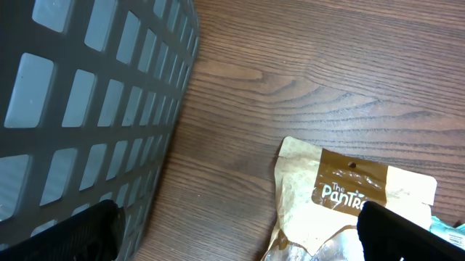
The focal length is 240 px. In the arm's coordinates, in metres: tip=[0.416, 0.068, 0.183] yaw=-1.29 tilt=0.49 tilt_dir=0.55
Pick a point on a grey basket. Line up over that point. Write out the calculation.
Grey basket: pixel (80, 94)
Where the gripper would land: (254, 162)
Error right in the image ~ -0.073 m
Error up in the image ~ 0.050 m
Image right, in the arm's axes = (cos(yaw), sin(yaw)) = (cos(-1.29), sin(-1.29)) = (0.277, -0.961)
Image up, in the arm's axes = (-sin(yaw), cos(yaw)) = (0.961, 0.277)
Move = error right * image right + error up * image up = -0.073 * (0.277, -0.961) + 0.050 * (0.961, 0.277) = (0.028, 0.084) m
New position = tip + move = (0.416, 0.068) + (0.028, 0.084) = (0.444, 0.152) m
Length of the move = sqrt(0.028**2 + 0.084**2) = 0.089 m
Lined up to begin with (within 0.02 m)? 0.089 >= 0.02, so no
